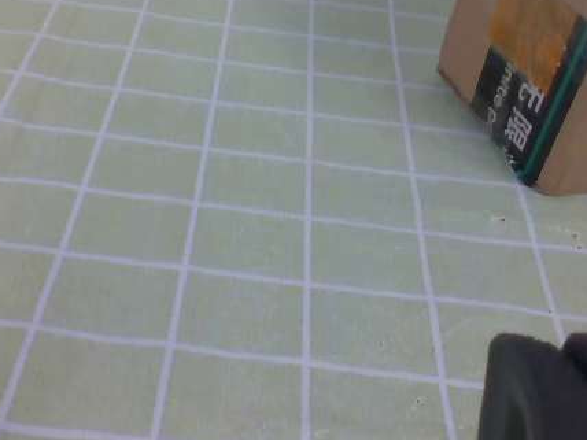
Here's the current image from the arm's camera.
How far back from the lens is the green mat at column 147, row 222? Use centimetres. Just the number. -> 33.4
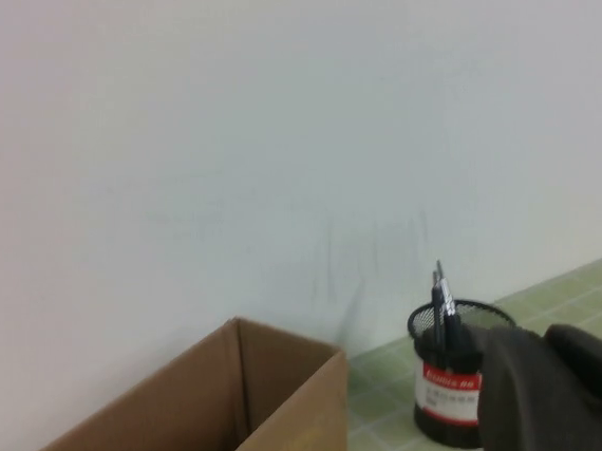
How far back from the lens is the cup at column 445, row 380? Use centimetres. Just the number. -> 53.0
